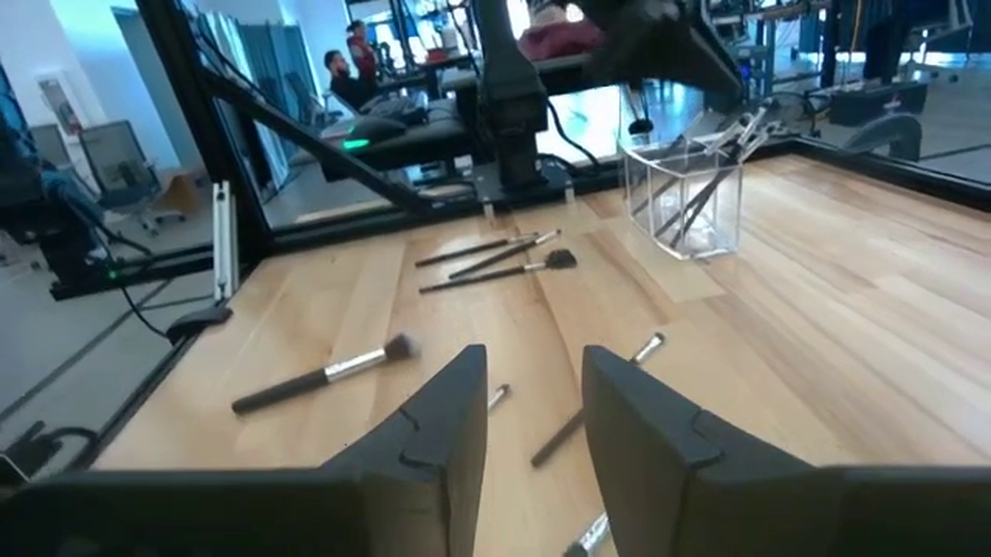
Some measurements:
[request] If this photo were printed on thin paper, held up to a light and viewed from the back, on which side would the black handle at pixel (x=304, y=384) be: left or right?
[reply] Right
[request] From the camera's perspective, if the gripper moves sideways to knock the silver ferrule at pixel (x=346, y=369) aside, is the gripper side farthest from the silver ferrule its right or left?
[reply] Right
